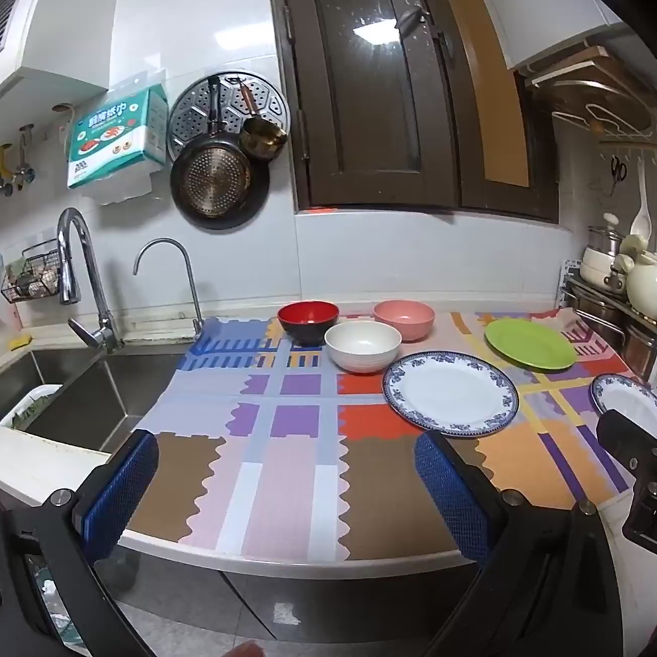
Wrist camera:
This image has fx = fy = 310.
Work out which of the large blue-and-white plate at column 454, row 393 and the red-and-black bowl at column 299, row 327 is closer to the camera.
large blue-and-white plate
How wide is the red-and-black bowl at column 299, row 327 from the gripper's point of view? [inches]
3.7
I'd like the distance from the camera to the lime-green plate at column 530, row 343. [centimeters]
49.7
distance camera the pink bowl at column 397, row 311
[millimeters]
618
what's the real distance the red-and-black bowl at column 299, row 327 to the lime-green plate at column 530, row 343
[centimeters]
48.2
